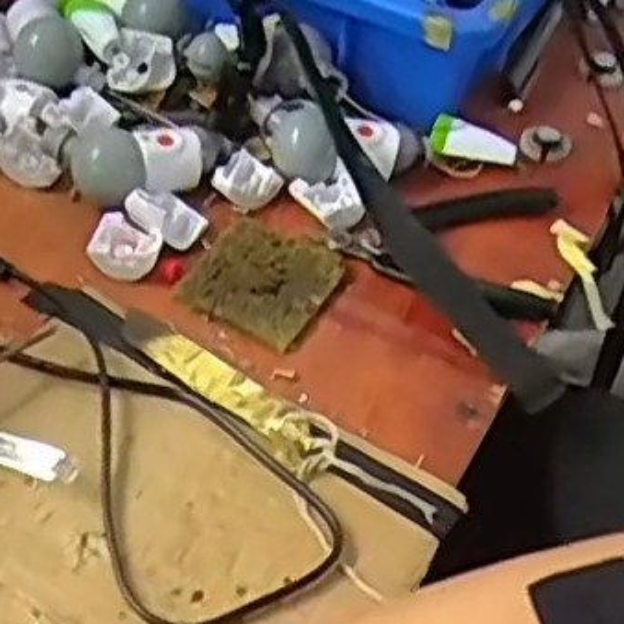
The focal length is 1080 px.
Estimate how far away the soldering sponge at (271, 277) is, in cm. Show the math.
Opposite edges: (204, 251), (322, 309)
Real size ≈ 6.0 cm
Apparent size = √((322 − 204)² + (309 − 251)²) = 131 px
Depth = focal length × real size / apparent size = 1080 × 6.0 / 131 = 49.5 cm
